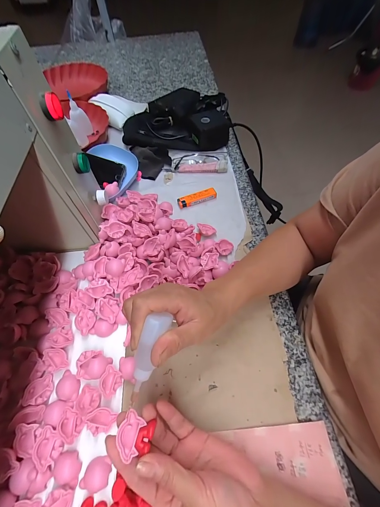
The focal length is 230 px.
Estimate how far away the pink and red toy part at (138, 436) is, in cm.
21.7
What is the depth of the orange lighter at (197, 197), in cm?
47.8
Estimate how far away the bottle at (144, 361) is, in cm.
20.6
